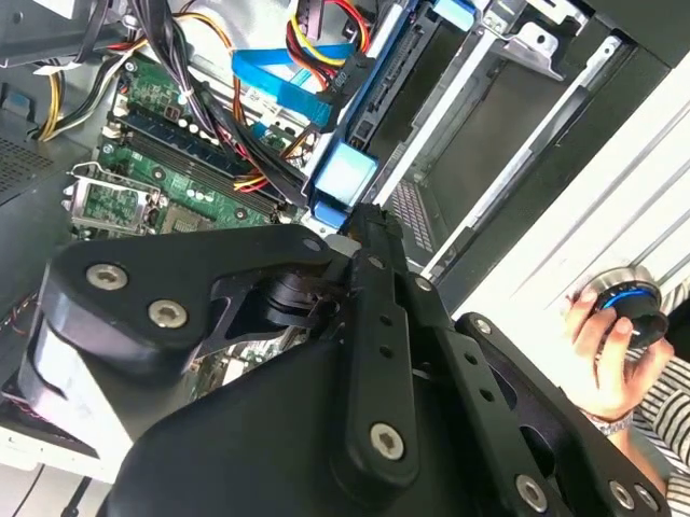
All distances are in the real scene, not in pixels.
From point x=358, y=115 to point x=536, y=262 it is 29.2 centimeters.
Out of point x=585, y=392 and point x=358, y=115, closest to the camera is point x=358, y=115.
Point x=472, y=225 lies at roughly 21.0 centimeters from the camera.
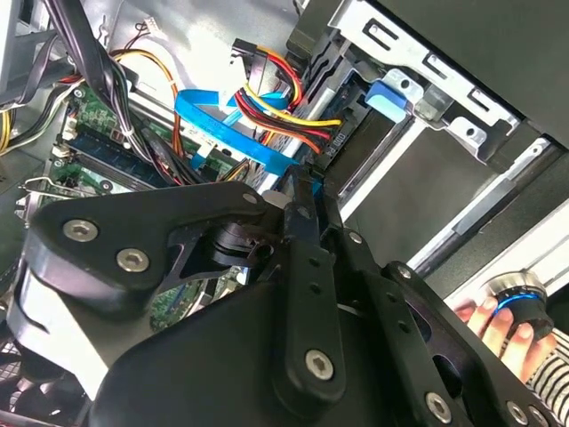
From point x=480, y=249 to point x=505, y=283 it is 29.0 centimeters.
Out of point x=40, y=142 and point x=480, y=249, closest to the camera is point x=480, y=249.
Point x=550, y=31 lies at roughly 11.3 centimeters from the camera.
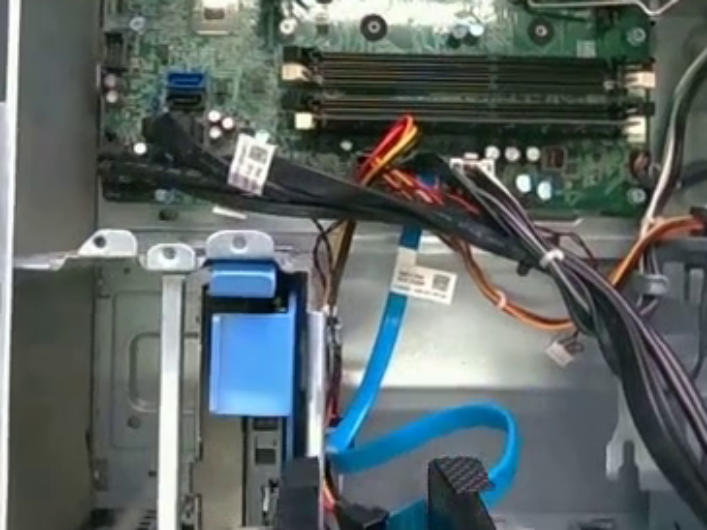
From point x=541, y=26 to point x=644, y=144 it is 7.0 centimeters.
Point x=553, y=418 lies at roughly 36.7 centimeters from the camera.
